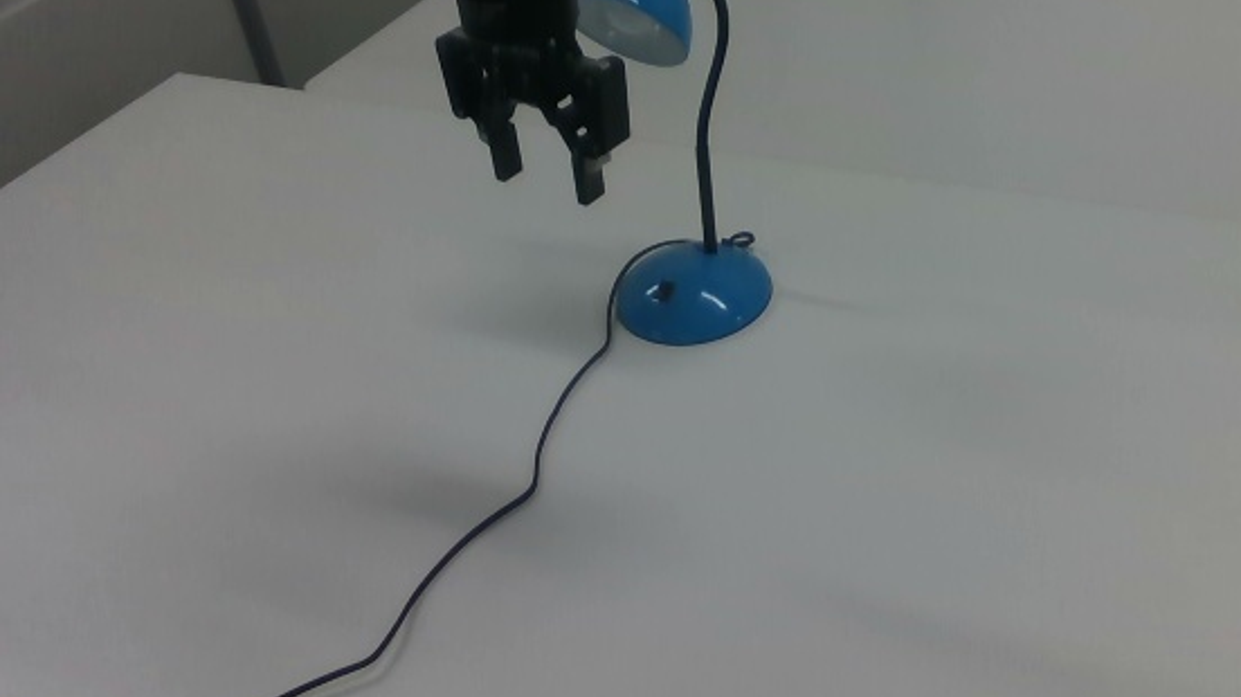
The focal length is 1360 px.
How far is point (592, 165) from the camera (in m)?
0.883
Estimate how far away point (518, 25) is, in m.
0.829
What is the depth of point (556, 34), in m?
0.842
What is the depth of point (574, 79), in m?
0.872
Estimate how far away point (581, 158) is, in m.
0.878
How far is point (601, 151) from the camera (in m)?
0.863
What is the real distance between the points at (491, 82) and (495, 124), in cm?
4.7
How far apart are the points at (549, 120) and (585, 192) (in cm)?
5.5
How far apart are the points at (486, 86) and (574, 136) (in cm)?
7.1
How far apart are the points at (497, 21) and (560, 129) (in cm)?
8.3
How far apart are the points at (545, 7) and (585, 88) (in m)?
0.055
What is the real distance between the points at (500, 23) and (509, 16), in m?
0.008
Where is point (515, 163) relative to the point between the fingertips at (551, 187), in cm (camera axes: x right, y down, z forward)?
-2.7, -1.8, 1.8
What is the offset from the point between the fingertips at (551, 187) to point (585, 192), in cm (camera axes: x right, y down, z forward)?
2.6, 0.4, -3.5
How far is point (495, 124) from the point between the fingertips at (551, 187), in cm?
5.7
